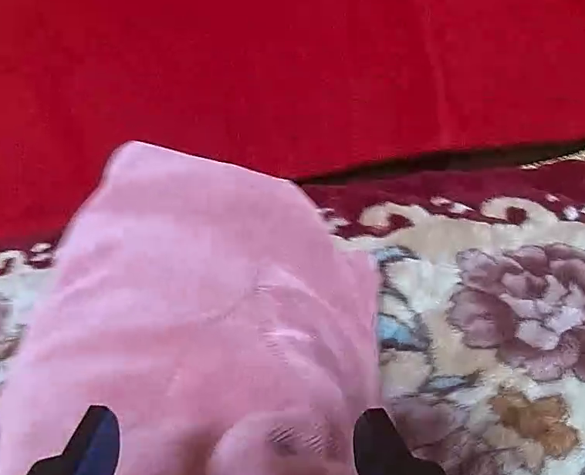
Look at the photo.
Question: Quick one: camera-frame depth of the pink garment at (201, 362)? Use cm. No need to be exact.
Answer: 17 cm

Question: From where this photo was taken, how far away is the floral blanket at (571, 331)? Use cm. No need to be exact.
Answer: 25 cm

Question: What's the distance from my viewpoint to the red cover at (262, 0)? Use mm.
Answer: 472 mm

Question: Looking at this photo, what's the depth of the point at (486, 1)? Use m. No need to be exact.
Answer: 0.43 m

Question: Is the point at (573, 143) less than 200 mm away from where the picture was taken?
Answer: nope

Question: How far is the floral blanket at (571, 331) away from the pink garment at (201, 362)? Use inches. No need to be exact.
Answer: 9 in

